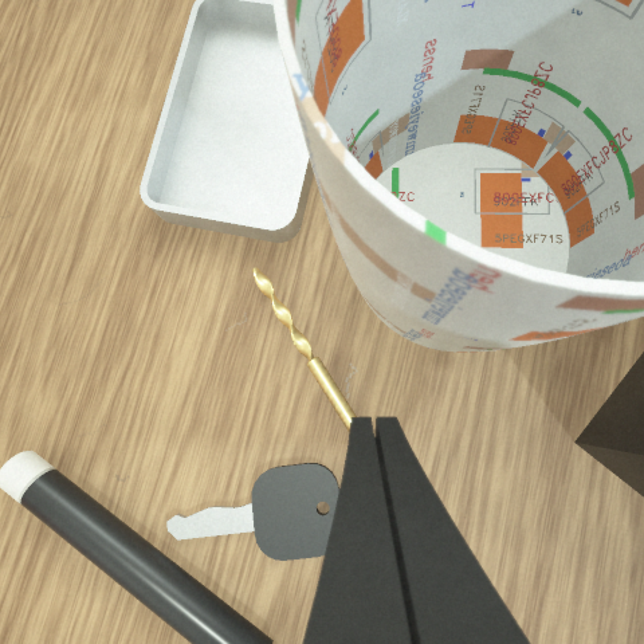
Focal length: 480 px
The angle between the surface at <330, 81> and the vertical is 2 degrees.
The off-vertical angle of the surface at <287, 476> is 90 degrees.
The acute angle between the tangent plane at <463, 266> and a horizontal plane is 90 degrees.
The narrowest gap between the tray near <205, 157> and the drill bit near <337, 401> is 1.0 cm.
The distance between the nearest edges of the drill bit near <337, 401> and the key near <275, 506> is 1.2 cm.
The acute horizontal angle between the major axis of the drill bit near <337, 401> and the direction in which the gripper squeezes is 58 degrees.
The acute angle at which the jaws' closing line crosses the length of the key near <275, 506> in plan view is 7 degrees.
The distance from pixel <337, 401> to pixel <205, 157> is 9.5 cm.
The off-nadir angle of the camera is 11 degrees.
